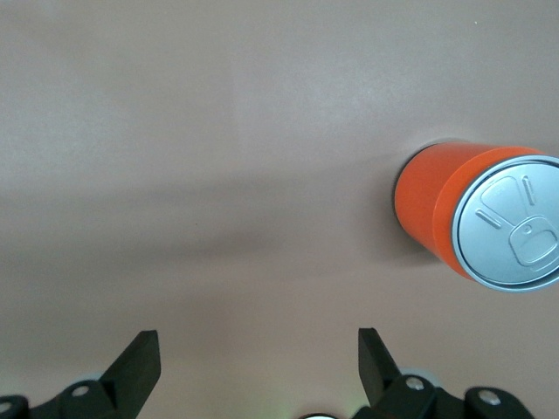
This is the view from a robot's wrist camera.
Question: Looking at the image, how far left or right of the fingertips is the grey lid located at 505,224 (centimetres)? A rough figure will do. Answer in a sentence.
Answer: The left/right gap between the gripper fingers and the grey lid located at 505,224 measures 27 centimetres to the right.

Question: From the fingertips, how far forward (along the gripper axis) is the grey lid located at 505,224 (centimetres)? A rough figure will do. Answer in a sentence.
Answer: The axial distance from the jaws to the grey lid located at 505,224 is 23 centimetres.

